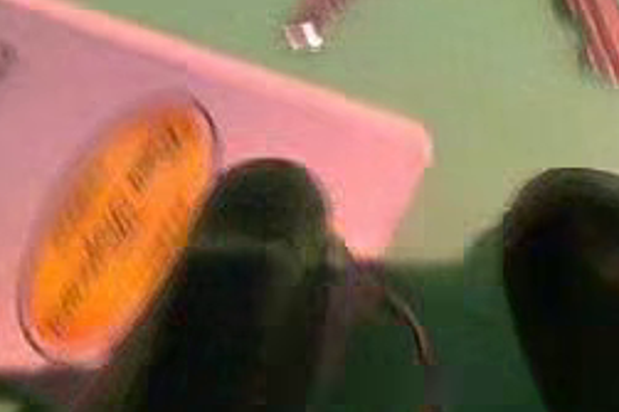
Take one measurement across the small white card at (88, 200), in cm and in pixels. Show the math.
Actual size ≈ 4.8 cm
Edges: (29, 373), (147, 30)
Apparent size = √((147 - 29)² + (373 - 30)²) = 363 px
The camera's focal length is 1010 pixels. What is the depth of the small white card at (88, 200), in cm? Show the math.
Distance from the camera = focal length × actual size / apparent size = 1010 × 4.8 / 363 = 13.4 cm
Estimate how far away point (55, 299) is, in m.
0.12
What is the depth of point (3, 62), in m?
0.14
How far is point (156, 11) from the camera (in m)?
0.14
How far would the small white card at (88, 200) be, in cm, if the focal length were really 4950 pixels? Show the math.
Distance from the camera = focal length × actual size / apparent size = 4950 × 4.8 / 363 = 65.5 cm
